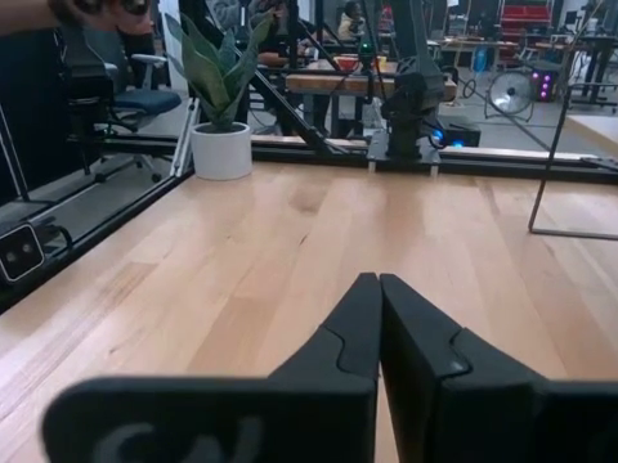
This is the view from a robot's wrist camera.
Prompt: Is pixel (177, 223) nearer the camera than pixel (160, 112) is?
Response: yes

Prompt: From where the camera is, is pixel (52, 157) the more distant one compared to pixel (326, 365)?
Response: yes

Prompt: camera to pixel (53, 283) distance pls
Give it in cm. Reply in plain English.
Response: The estimated depth of pixel (53, 283) from the camera is 44.9cm.

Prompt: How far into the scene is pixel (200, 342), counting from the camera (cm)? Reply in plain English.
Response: The camera is separated from pixel (200, 342) by 36.7cm.

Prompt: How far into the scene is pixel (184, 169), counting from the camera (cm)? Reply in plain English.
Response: Along the camera's viewing axis, pixel (184, 169) is 70.9cm out.

